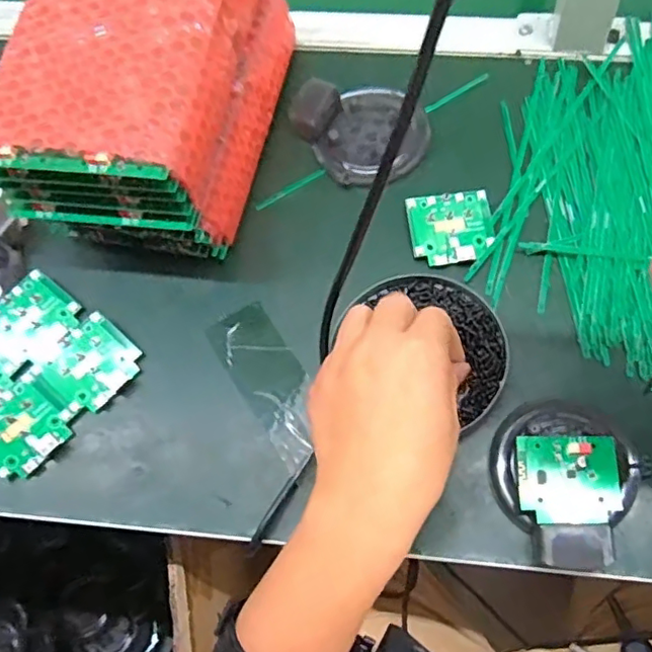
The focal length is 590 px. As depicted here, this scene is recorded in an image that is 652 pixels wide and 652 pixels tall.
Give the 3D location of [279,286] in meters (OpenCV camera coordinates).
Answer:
(-0.032, -0.027, 0.437)

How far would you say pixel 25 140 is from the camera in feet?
1.23

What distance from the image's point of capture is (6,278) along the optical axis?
476 mm

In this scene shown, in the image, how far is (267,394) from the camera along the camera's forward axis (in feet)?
1.32

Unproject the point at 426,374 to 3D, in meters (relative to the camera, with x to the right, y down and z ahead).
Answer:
(0.051, 0.025, 0.292)

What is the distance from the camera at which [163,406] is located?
0.41 metres

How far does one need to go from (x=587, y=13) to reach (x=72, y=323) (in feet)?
1.46

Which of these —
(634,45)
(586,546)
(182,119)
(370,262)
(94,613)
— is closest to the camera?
(586,546)

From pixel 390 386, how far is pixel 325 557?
0.09 meters

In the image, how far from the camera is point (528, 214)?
1.399 ft

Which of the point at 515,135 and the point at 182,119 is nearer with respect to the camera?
the point at 182,119

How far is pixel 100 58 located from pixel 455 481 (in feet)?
1.10

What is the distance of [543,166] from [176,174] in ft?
0.86

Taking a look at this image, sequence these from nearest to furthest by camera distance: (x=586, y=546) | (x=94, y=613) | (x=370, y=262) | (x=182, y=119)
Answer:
(x=586, y=546), (x=182, y=119), (x=370, y=262), (x=94, y=613)

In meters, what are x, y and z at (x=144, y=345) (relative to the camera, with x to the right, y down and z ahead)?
(-0.125, 0.016, 0.430)

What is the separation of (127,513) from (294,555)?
0.492 ft

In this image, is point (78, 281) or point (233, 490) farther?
point (78, 281)

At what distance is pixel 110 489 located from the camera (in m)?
0.40

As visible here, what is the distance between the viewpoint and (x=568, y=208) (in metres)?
0.42

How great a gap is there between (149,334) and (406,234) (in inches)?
7.71

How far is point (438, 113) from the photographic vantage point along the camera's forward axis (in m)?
0.48

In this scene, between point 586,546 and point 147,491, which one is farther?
point 147,491

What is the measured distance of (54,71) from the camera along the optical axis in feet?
1.28
